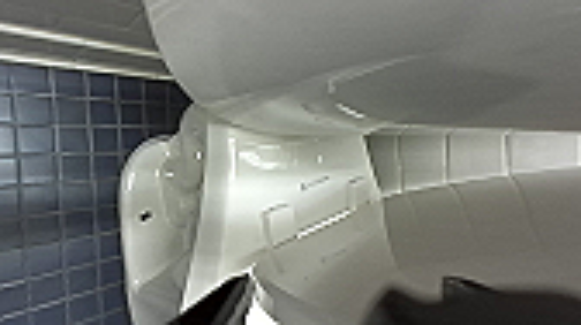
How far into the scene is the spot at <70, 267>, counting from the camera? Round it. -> 56 cm
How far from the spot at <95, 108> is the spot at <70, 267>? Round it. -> 30 cm
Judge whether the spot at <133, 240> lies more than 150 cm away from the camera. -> No
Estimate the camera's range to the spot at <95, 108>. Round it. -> 59 cm
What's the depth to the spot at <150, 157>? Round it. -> 62 cm
